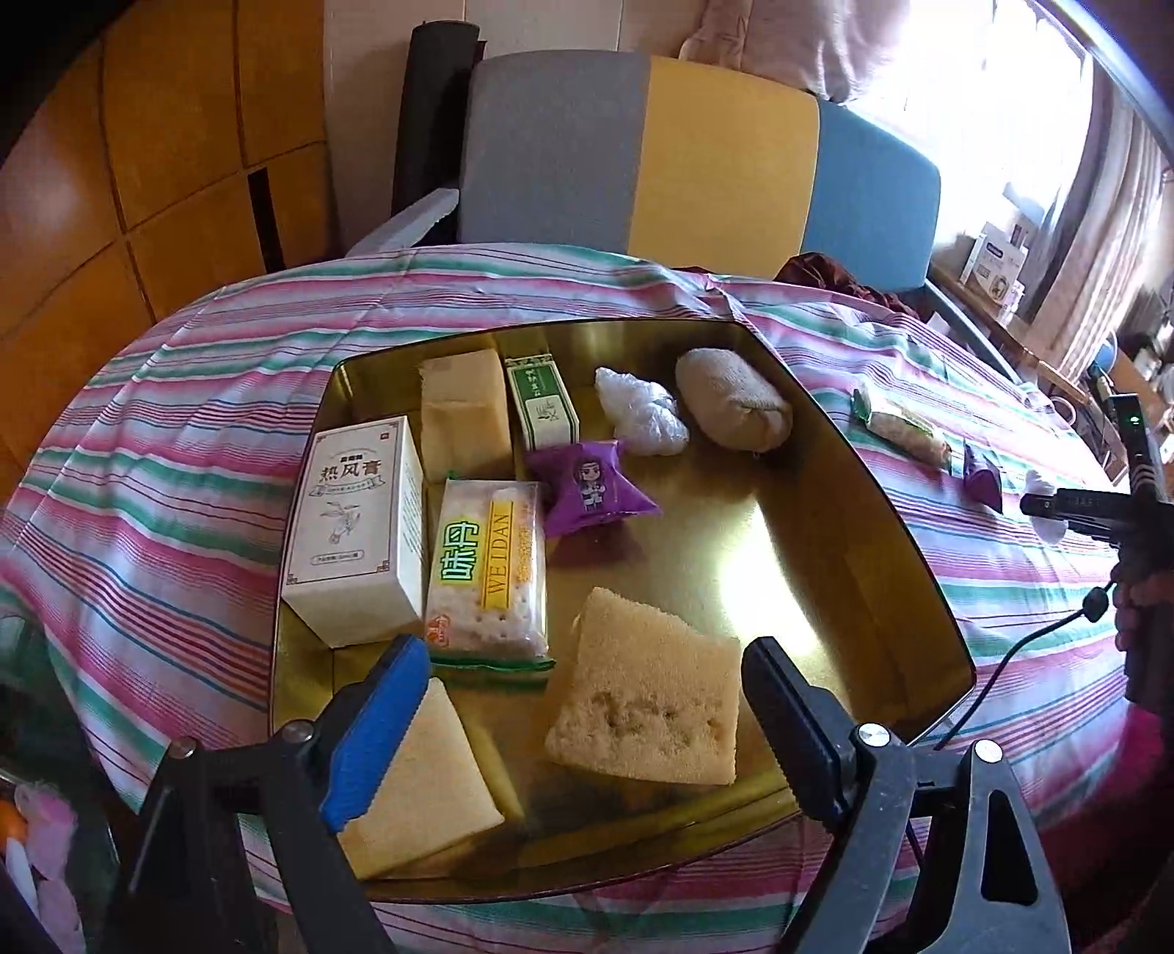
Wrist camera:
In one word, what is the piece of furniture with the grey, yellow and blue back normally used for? sitting
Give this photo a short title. Snacks and Sponges in a Tray
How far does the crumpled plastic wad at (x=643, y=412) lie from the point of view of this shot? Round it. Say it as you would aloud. twenty-five centimetres
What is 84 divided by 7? 84 divided by 7 is 12.
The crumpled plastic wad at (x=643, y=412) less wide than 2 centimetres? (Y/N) N
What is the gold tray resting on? a striped cloth
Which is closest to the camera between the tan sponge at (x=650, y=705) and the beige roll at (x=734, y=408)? the tan sponge
